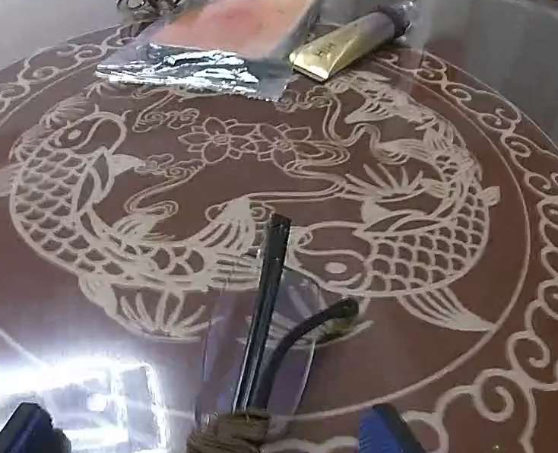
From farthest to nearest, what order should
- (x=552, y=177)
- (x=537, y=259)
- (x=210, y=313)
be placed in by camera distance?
(x=552, y=177)
(x=537, y=259)
(x=210, y=313)

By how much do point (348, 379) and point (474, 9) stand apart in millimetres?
446

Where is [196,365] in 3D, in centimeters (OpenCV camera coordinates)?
(-2.3, 3.9, 12.7)

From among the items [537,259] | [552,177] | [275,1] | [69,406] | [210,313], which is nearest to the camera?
[69,406]

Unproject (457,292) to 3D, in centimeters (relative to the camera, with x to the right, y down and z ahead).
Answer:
(6.4, 2.2, 15.8)

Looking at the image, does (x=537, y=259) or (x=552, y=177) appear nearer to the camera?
(x=537, y=259)

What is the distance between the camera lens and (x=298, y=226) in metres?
0.170

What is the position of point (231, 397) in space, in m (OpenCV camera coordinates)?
(-0.012, 0.047, 0.121)

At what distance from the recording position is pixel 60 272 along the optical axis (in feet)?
0.471

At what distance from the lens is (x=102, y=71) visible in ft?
0.740

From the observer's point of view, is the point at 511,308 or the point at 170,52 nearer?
the point at 511,308

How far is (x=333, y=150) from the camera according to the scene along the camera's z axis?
0.676ft

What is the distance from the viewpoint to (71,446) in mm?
104

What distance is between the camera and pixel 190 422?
0.377 feet

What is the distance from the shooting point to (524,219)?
0.193 metres

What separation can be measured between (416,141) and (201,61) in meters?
0.114

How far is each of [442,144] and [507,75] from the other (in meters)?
0.145

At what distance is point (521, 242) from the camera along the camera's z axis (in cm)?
18.2

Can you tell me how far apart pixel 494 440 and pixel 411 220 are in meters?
0.089

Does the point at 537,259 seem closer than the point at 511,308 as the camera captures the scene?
No

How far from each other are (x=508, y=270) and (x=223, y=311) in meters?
0.113

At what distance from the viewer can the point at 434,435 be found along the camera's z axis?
12.0 centimetres

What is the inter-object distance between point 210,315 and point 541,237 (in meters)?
0.149
